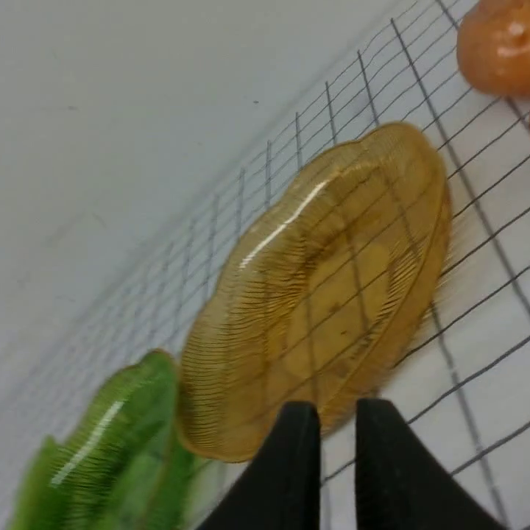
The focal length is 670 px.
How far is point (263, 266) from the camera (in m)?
0.526
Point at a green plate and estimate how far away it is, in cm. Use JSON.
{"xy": [104, 483], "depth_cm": 58.4}
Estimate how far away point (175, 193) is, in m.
0.853
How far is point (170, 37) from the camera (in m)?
0.732
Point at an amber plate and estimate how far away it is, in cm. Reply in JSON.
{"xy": [308, 321], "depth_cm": 47.0}
